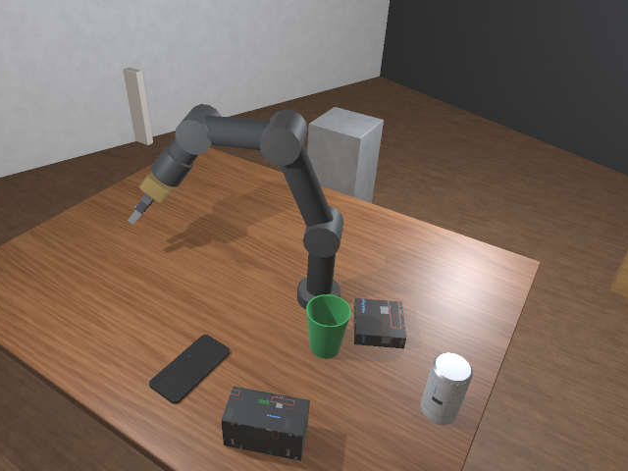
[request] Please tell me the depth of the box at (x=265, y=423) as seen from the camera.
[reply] 31.2 inches
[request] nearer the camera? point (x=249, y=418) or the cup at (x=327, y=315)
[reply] point (x=249, y=418)
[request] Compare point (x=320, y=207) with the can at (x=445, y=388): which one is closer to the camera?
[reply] the can at (x=445, y=388)
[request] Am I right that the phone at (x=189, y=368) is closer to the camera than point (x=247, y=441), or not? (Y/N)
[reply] N
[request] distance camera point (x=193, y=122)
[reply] 37.0 inches
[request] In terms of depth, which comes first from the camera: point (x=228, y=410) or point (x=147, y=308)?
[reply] point (x=228, y=410)
